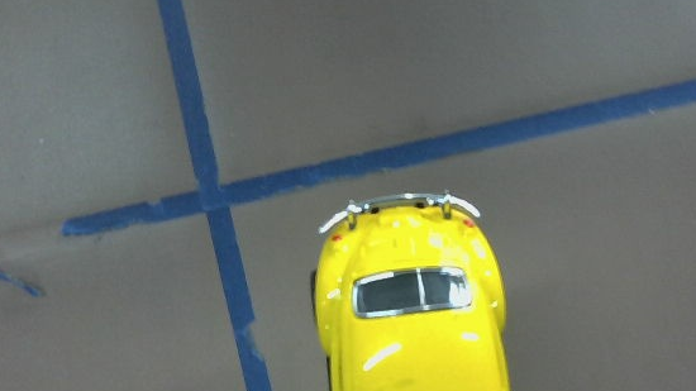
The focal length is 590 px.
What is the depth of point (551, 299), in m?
0.25
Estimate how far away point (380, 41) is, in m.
0.25
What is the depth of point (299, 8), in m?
0.25
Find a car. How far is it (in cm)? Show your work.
Position in the image: (408, 279)
Opposite edges: (329, 368), (504, 359)
Apparent size = sqrt((504 - 329)**2 + (368 - 359)**2) = 175 px
Real size ~ 4.1 cm
Depth = focal length * real size / apparent size = 590 * 4.1 / 175 = 13.8 cm
